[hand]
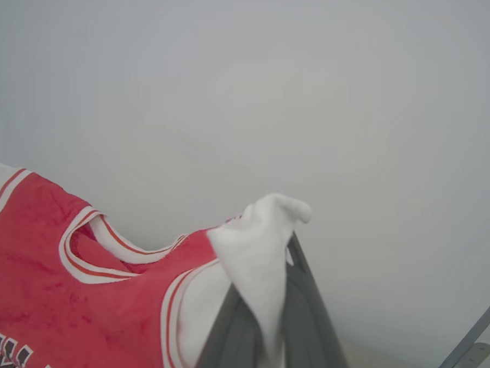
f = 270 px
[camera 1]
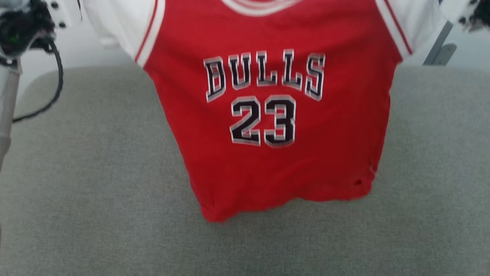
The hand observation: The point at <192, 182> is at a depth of 583 millimeters.
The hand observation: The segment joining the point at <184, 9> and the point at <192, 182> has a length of 315 millimeters.
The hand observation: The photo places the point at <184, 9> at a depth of 429 millimeters.
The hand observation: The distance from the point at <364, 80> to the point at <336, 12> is 98 millimeters.
